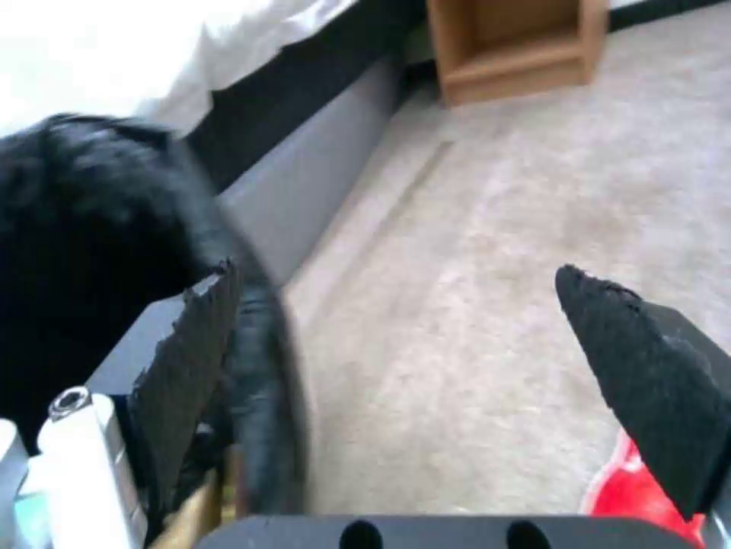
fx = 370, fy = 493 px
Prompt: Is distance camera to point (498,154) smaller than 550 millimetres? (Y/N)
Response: N

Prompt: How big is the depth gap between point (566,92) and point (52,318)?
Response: In this image, point (566,92) is behind point (52,318) by roughly 686 millimetres.

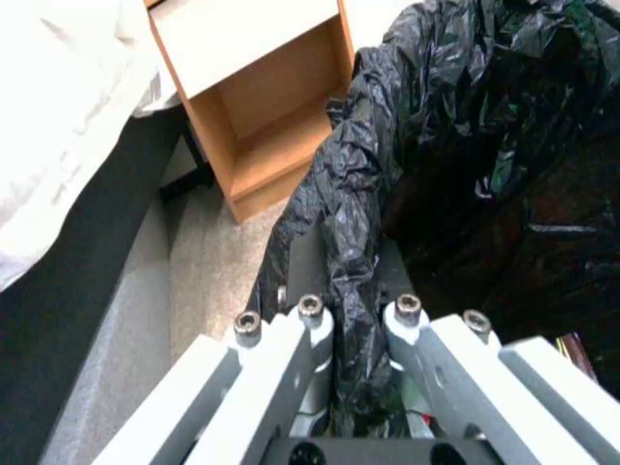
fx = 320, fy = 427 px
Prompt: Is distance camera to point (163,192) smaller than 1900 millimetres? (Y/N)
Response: Y

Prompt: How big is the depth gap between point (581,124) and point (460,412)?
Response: In this image, point (581,124) is behind point (460,412) by roughly 99 millimetres.

